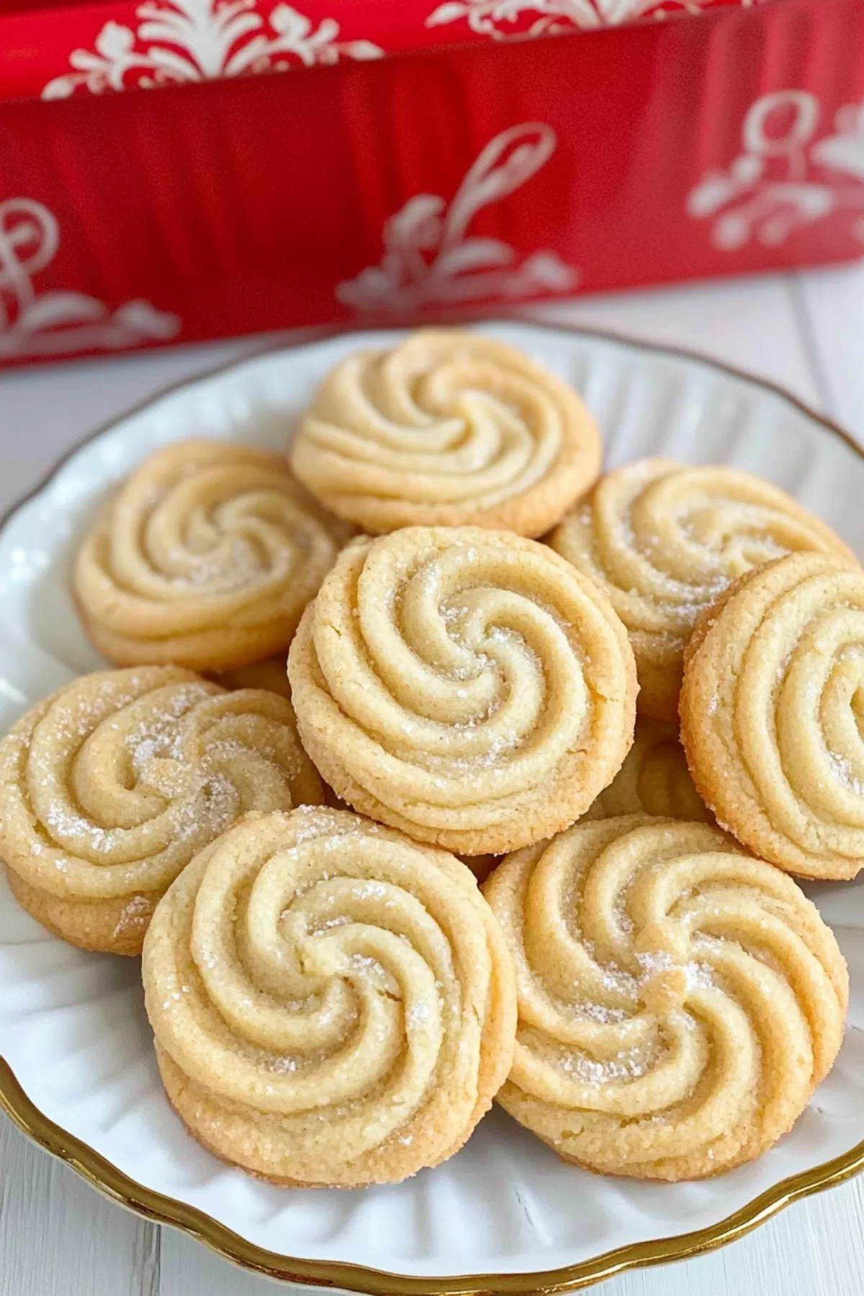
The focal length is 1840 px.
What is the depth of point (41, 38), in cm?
28.8
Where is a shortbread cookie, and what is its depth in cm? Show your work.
Position in the image: (329, 1001)
Opposite edges: (215, 842), (446, 1159)
Apparent size = sqrt((446 - 215)**2 + (1159 - 842)**2) = 392 px
True size ~ 5.6 cm
Distance from the camera = focal length * true size / apparent size = 1840 * 5.6 / 392 = 26.3 cm
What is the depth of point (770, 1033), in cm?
26.5
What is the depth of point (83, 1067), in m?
0.267
